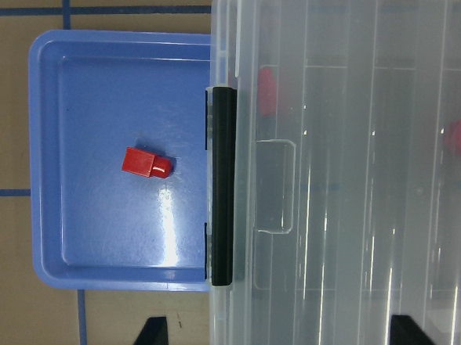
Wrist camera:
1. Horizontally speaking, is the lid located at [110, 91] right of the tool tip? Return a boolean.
false
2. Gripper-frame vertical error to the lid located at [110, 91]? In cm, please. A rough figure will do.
15 centimetres up
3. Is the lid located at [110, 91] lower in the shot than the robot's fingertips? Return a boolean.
false
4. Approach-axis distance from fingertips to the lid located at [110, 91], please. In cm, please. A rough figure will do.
34 centimetres
